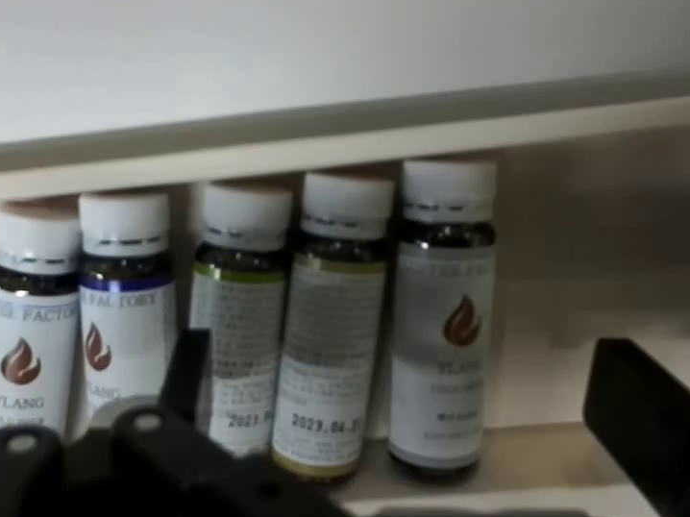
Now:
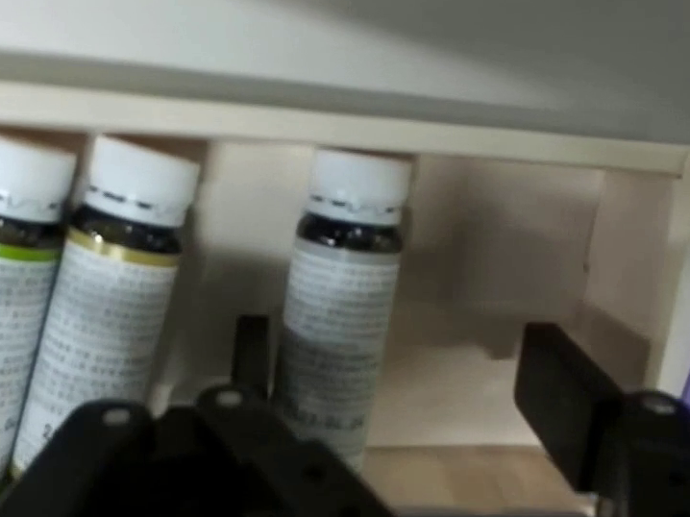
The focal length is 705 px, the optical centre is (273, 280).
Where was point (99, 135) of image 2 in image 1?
[308, 174]
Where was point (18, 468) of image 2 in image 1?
[278, 452]
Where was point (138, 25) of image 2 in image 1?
[325, 73]
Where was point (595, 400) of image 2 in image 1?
on the gripper
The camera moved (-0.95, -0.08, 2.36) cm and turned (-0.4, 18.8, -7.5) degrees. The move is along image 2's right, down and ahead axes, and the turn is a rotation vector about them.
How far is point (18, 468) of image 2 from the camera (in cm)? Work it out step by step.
In image 1: (278, 452)
Lens distortion: small
Without the rotation = (278, 452) rotated by (0.4, -18.8, 7.5) degrees = (15, 440)
Parallax in y = 440 − 468 = -28 px
Pixels from centre = 440 − 280 = 160 px
Depth = (focal length × move down − pixels from centre × move ahead) / parallax = (705 × (-0.08) − 160 × 2.36) / (-28) = (-56.4 − 377.6) / (-28) = -434 / (-28) = 15.5 cm
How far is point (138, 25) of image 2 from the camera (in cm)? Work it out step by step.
In image 1: (325, 73)
Lens distortion: small
Without the rotation = (325, 73) rotated by (0.4, -18.8, 7.5) degrees = (118, 56)
Parallax in y = 56 − 25 = 31 px
Pixels from centre = 56 − 280 = -224 px
Depth = (focal length × move down − pixels from centre × move ahead) / parallax = (705 × (-0.08) − (-224) × 2.36) / 31 = (-56.4 − (-528.64)) / 31 = 472.24 / 31 = 15.2 cm
